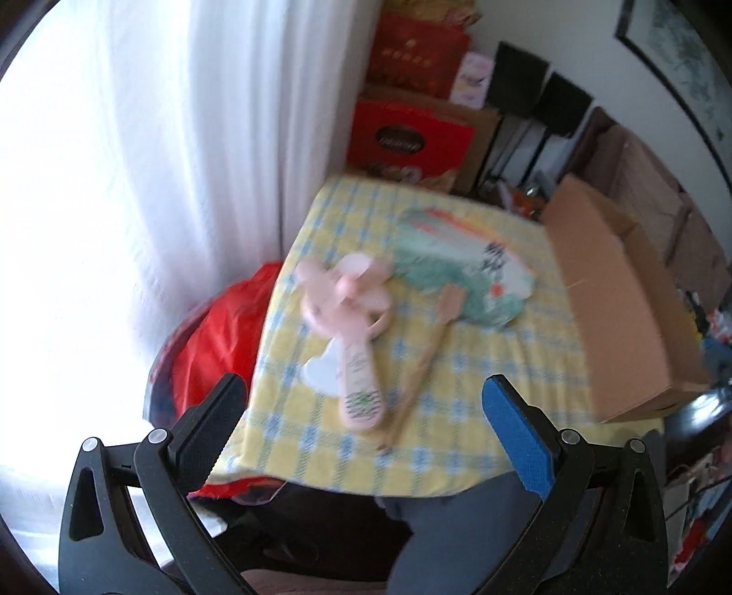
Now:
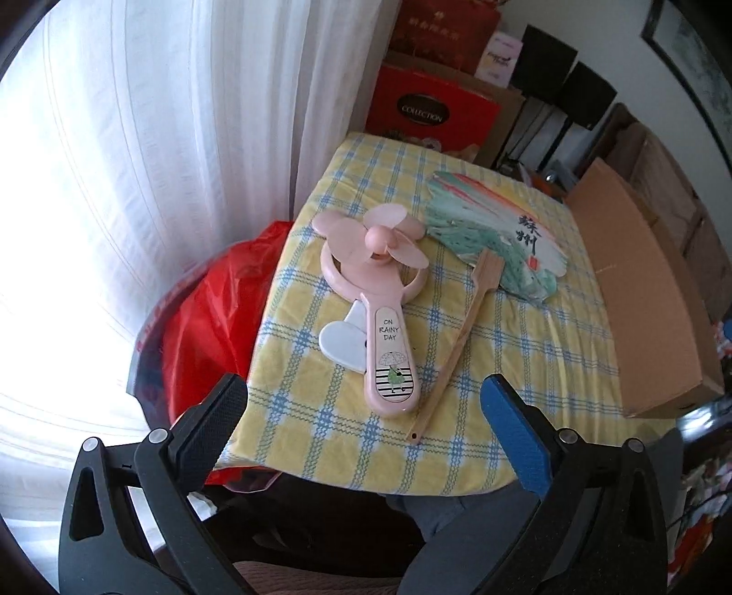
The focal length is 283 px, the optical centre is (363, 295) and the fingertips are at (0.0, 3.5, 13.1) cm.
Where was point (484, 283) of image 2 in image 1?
[446, 314]
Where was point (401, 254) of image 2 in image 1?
[366, 299]
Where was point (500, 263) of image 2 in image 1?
[462, 295]
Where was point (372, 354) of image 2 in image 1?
[344, 383]
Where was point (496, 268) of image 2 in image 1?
[457, 300]
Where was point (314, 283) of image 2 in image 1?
[298, 326]
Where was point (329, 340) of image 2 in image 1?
[310, 373]
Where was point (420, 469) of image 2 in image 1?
[388, 474]
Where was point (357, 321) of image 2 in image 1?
[332, 356]
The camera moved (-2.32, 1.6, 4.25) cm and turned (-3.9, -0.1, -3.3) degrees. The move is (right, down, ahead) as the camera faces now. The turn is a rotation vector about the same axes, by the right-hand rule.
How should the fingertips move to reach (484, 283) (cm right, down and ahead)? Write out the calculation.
In image 1: (446, 314)
Lens distortion: too large to triangulate
Estimated depth ~ 22.7 cm
Right of the camera ~ 10.3 cm
Down from the camera ~ -1.0 cm
Offset = (right, down, depth) - fingertips = (10.3, -1.0, 22.7) - (0.0, 3.5, 13.1) = (10.3, -4.5, 9.6) cm
Between the fingers? no
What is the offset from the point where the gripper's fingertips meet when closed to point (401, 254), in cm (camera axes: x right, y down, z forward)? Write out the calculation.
In image 1: (366, 299)
Lens distortion: small
Corrected for the turn = (366, 299) rotated by (3.9, 0.1, 3.3) degrees = (367, 280)
Disparity in x = 367 - 401 = -34 px
Pixels from centre = 367 - 363 = 4 px
Depth = (focal length * move right - pixels from centre * move ahead) / disparity = (283 * (-2.32) - 4 * 4.25) / (-34) = (-656.56 - 17) / (-34) = -673.56 / (-34) = 19.8 cm
Right of the camera = (x - centre x) * depth / focal length = (401 - 363) * 19.8 / 283 = 2.7 cm
Down from the camera = (y - centre y) * depth / focal length = (254 - 295) * 19.8 / 283 = -2.9 cm
Offset = (right, down, depth) - fingertips = (2.7, -2.9, 19.8) - (0.0, 3.5, 13.1) = (2.7, -6.4, 6.7) cm
Between the fingers? no
